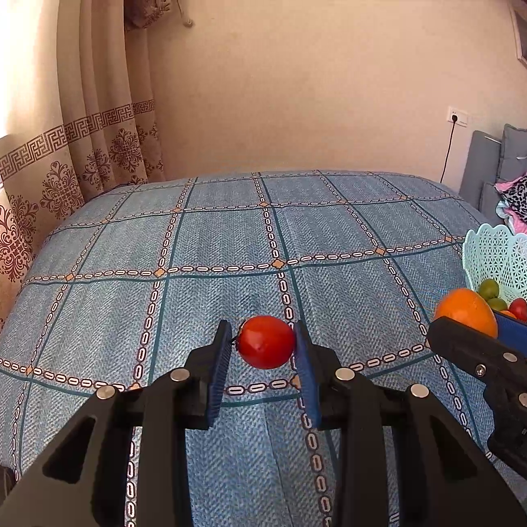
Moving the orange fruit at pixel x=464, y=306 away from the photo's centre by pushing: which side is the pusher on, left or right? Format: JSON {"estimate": "left"}
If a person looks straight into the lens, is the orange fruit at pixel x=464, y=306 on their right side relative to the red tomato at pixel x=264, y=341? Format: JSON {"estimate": "no"}
